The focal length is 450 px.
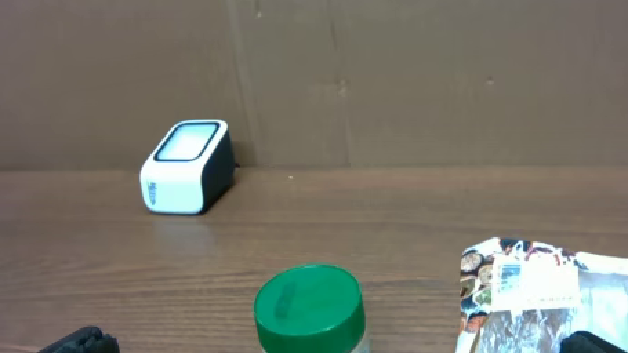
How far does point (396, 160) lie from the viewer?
634mm

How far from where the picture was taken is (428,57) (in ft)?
1.83

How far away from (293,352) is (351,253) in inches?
8.38

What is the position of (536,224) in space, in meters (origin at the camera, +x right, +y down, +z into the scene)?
(0.233, 0.050, 0.451)

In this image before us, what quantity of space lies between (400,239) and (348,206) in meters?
0.10

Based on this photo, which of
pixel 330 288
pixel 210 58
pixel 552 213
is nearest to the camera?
pixel 330 288

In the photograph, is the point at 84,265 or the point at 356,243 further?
the point at 84,265

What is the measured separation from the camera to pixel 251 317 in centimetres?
38.7

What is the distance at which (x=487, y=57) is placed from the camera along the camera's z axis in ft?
1.76

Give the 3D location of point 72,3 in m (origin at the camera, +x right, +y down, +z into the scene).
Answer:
(-0.351, -0.253, 0.684)

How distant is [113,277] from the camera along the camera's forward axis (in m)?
0.47

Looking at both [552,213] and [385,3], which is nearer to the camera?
[552,213]

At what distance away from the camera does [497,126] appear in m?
0.57

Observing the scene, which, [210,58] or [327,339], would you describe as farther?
[210,58]

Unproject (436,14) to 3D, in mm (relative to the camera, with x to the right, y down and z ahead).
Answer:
(149, -196, 535)

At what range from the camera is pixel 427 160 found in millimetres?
621

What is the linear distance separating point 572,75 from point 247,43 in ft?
1.37

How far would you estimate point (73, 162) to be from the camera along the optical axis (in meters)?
0.83

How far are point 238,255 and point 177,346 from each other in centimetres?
12.7

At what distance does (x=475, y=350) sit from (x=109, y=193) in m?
0.60

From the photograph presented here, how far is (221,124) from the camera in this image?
62.3cm

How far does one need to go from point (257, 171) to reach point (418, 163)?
0.794 ft

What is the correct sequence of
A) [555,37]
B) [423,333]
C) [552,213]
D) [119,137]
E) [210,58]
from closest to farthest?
[423,333] → [552,213] → [555,37] → [210,58] → [119,137]
